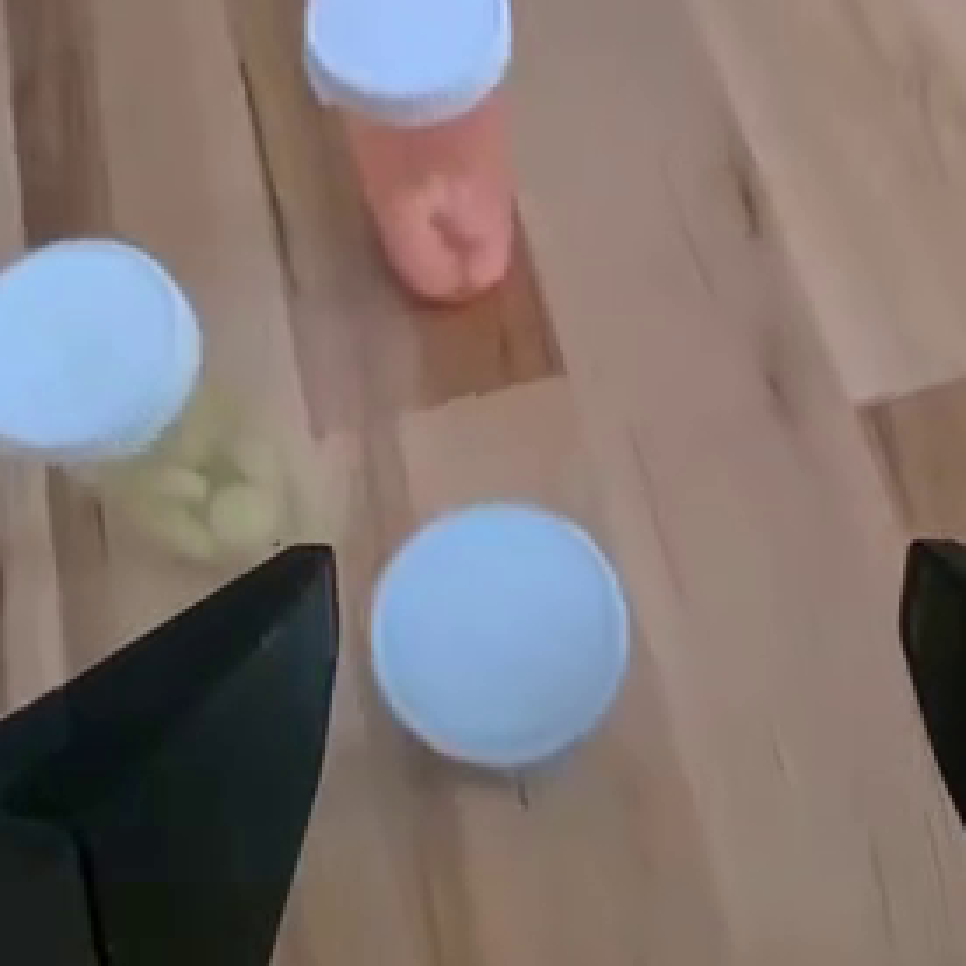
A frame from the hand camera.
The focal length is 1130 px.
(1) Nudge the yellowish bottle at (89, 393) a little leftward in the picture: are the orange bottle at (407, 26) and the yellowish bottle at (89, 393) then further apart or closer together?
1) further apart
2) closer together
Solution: 1
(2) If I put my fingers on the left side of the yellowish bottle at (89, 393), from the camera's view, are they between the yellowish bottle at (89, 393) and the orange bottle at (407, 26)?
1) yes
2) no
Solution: 2
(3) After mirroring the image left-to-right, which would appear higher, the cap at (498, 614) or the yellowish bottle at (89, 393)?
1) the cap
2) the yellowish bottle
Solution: 2
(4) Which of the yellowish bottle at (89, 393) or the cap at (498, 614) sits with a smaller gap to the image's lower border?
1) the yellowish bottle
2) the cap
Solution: 2
